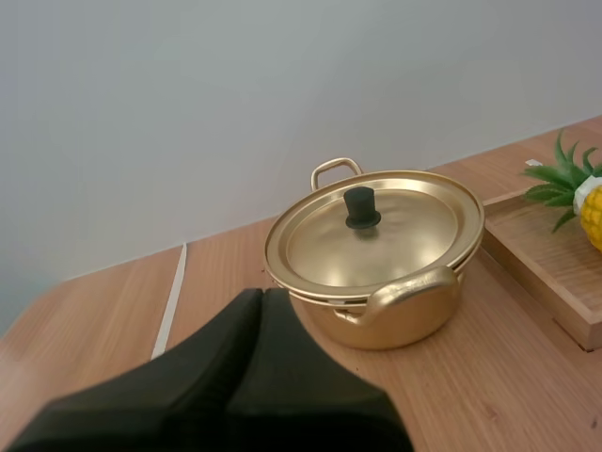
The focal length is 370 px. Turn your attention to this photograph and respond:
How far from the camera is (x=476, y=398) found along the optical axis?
0.747ft

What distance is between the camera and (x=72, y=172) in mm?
444

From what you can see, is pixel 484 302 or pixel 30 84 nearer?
pixel 484 302

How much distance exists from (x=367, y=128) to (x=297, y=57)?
0.402 feet

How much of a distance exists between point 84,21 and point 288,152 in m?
0.253

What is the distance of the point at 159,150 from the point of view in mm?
445

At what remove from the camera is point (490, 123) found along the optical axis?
487 mm

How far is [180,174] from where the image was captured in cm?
46.4

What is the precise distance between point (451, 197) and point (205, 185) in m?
0.310

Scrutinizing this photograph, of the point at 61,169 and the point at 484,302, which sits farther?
the point at 61,169

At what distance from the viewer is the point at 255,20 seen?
38.8 centimetres

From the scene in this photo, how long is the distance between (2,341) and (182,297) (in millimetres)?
227

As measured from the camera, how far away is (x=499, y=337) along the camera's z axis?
10.22 inches

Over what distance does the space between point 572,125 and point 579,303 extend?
37.7 cm

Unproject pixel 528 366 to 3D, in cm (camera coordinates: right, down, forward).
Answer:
(14.4, 9.2, 23.6)

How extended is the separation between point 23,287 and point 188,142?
332 mm

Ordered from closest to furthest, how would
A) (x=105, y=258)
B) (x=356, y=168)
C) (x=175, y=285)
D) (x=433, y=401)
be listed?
(x=433, y=401)
(x=356, y=168)
(x=175, y=285)
(x=105, y=258)

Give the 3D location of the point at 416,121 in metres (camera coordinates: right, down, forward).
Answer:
(0.140, -0.133, 0.471)

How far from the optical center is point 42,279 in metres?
0.515

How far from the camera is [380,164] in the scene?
1.624 feet

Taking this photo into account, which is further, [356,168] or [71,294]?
[71,294]

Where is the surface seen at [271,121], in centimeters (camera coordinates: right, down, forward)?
(-4.4, -12.6, 44.7)

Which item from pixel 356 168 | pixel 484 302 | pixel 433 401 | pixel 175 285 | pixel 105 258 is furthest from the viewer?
pixel 105 258
